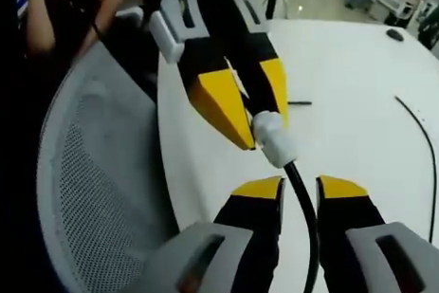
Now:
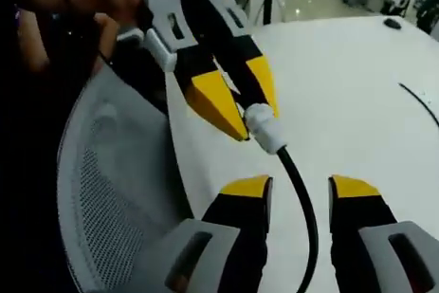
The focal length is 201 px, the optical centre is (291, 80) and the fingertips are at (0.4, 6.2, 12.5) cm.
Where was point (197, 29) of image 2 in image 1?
[210, 19]
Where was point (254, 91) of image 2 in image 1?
[266, 97]
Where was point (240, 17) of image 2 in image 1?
[257, 12]
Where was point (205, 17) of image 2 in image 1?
[220, 6]
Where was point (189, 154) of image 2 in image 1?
[174, 145]
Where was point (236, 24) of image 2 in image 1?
[253, 19]
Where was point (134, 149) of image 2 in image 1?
[118, 133]
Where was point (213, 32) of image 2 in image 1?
[227, 25]
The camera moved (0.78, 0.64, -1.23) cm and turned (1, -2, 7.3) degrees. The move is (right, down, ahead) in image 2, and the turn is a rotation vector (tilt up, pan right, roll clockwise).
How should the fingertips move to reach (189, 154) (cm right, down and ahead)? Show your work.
In image 1: (174, 145)
Lens distortion: too large to triangulate
Depth ≈ 28.2 cm
Right of the camera ≈ -16.7 cm
Down from the camera ≈ 12.0 cm
From the fingertips = (right, down, depth) − fingertips = (-16.7, 12.0, 28.2) − (0.4, 6.2, 12.5) = (-17.1, 5.8, 15.7) cm
Is that point where the fingertips would close? no
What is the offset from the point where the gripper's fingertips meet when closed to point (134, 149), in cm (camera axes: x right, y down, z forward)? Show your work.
In image 1: (118, 133)
Lens distortion: too large to triangulate
Depth ≈ 22.0 cm
Right of the camera ≈ -23.7 cm
Down from the camera ≈ 10.3 cm
From the fingertips = (right, down, depth) − fingertips = (-23.7, 10.3, 22.0) − (0.4, 6.2, 12.5) = (-24.1, 4.1, 9.5) cm
Is that point where the fingertips would close? no
